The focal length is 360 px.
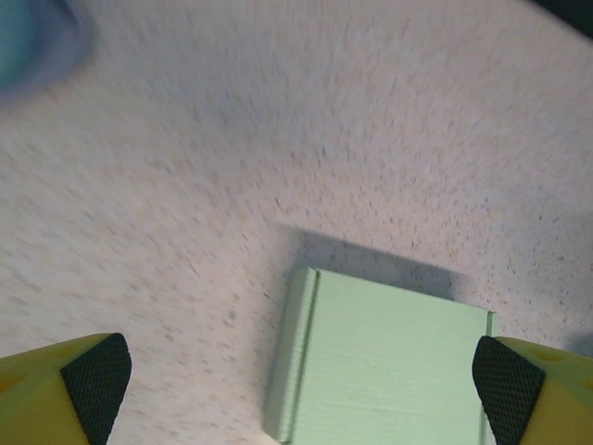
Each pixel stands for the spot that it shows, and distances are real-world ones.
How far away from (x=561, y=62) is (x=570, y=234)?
0.662ft

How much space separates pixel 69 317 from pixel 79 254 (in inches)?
1.46

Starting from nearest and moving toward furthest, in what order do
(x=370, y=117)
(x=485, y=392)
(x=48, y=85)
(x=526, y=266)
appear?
(x=485, y=392), (x=48, y=85), (x=370, y=117), (x=526, y=266)

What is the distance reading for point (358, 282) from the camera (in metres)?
0.233

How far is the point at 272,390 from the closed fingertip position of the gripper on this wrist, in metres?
0.163

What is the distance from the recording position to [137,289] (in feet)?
0.735

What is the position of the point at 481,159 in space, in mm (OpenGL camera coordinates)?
(177, 60, -344)

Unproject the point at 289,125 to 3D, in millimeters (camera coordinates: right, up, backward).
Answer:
(-5, 74, -278)

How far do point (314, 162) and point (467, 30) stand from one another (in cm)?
23.7

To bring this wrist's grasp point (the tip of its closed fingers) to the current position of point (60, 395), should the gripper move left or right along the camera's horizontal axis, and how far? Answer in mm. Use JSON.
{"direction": "left", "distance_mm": 46}

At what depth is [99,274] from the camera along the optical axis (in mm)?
218

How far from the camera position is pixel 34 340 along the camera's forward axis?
0.661ft

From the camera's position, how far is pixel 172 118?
248 mm

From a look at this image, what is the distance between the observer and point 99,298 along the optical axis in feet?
0.709

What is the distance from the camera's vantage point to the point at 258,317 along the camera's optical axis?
0.248 metres

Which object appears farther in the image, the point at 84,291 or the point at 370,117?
the point at 370,117

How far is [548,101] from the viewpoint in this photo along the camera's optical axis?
1.291 feet

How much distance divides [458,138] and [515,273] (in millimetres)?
138

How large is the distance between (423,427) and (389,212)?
6.15 inches

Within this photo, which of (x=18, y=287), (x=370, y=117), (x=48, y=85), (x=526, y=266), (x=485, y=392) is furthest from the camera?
(x=526, y=266)

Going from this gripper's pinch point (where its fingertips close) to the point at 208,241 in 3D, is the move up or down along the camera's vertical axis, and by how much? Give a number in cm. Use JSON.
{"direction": "up", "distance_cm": 2.1}

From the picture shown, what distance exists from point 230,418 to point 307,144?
20.0 cm

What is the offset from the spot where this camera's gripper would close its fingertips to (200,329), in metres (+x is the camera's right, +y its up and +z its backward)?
(-0.063, -0.035, -0.140)

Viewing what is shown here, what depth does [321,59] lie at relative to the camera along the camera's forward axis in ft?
0.978

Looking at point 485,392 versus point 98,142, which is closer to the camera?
point 485,392

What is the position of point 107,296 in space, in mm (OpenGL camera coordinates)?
(-115, -45, -218)

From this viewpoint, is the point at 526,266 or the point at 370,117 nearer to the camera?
the point at 370,117
